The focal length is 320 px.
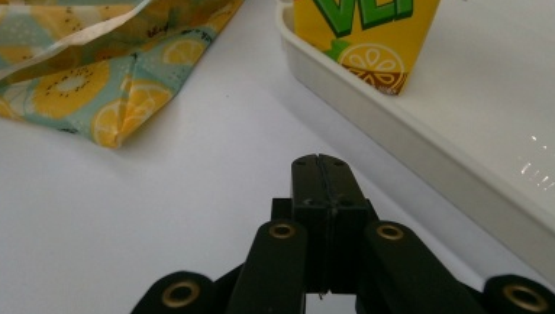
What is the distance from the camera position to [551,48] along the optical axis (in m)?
0.191

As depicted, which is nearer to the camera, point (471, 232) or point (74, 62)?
point (471, 232)

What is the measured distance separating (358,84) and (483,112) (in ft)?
0.281

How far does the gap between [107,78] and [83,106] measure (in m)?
0.020

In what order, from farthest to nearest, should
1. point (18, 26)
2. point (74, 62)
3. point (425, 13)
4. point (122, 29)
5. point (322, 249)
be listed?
point (122, 29), point (74, 62), point (18, 26), point (425, 13), point (322, 249)

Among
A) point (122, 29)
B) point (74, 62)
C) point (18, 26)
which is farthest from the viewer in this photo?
point (122, 29)

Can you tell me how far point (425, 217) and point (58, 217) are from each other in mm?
191

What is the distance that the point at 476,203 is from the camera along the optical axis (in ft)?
0.449

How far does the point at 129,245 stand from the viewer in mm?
160

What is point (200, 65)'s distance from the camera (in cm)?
20.9

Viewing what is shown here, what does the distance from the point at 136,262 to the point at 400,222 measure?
131 mm

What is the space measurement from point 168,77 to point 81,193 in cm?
8.2

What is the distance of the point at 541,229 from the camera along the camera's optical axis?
0.116m

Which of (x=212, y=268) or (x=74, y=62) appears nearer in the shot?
(x=212, y=268)

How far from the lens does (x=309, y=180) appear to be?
8.7 cm

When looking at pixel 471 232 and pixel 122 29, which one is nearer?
pixel 471 232

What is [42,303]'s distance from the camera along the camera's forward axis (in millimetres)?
152

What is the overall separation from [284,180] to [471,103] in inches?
4.64

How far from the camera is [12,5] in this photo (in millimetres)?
158

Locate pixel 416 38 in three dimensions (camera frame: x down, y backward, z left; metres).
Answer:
(-0.057, -0.149, -0.067)

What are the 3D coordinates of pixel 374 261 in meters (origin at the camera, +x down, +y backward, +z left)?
(0.021, -0.063, -0.020)

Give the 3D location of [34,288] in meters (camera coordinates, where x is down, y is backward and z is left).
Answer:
(0.064, -0.155, 0.118)

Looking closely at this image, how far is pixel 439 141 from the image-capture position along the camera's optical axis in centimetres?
12.9
